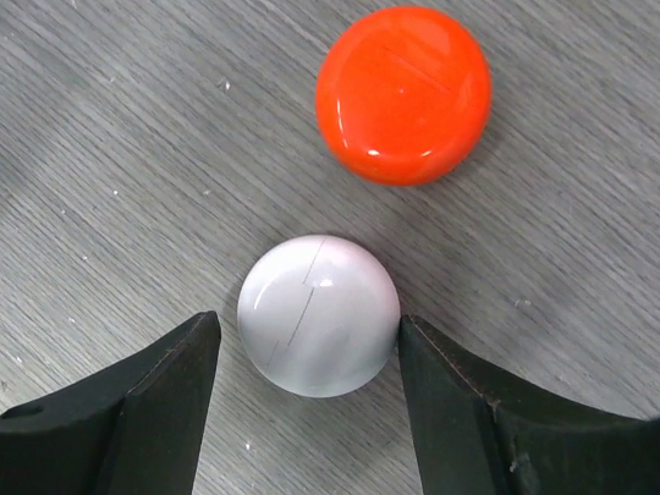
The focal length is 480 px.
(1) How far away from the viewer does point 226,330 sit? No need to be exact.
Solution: Approximately 162 millimetres
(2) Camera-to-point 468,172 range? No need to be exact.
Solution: Approximately 150 millimetres
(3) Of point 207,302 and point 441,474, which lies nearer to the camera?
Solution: Point 441,474
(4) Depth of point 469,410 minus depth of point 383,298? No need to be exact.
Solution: Approximately -57 millimetres
